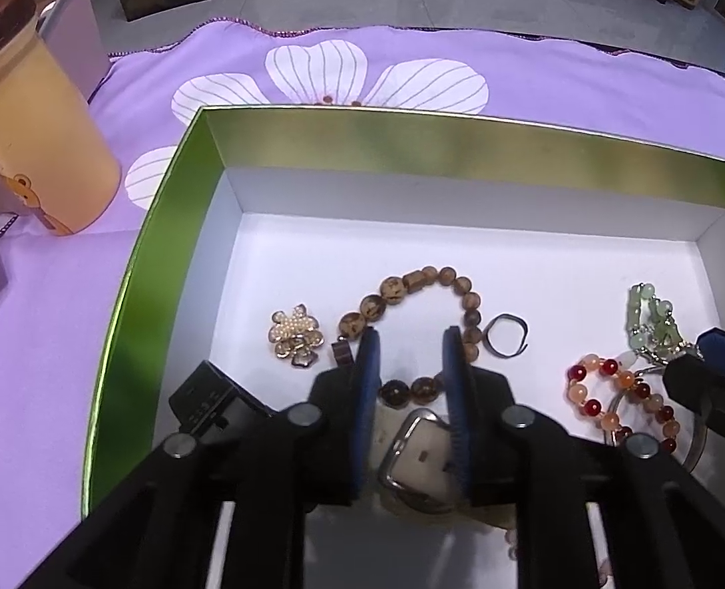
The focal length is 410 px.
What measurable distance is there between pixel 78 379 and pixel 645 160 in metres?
0.29

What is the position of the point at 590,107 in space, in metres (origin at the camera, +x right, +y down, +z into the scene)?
(0.167, -0.135, 0.245)

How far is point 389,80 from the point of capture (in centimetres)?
25.1

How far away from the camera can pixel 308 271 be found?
0.624 ft

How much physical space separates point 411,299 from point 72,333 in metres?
0.18

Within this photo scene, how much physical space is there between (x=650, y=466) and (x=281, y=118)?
0.15 metres

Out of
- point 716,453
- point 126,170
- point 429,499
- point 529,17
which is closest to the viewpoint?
point 429,499

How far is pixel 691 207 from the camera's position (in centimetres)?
16.1

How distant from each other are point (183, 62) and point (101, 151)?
11.3 centimetres

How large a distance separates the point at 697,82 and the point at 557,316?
0.35 m

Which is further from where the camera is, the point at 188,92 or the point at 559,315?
the point at 188,92

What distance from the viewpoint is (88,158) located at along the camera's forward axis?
0.18 meters

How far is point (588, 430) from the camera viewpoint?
15.5 cm

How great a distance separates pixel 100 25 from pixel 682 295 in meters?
1.88

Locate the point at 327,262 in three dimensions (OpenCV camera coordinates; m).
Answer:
(-0.017, -0.015, 0.192)

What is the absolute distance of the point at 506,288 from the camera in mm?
185

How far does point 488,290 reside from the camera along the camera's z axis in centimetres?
18.5

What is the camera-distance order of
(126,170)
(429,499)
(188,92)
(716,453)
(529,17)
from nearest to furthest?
(429,499) < (716,453) < (126,170) < (188,92) < (529,17)

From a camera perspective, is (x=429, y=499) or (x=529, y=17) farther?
(x=529, y=17)

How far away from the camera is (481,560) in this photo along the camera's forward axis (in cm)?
13.6

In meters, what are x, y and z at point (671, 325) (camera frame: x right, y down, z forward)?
(0.154, 0.022, 0.164)

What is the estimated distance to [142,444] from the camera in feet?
0.38

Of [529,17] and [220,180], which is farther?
[529,17]
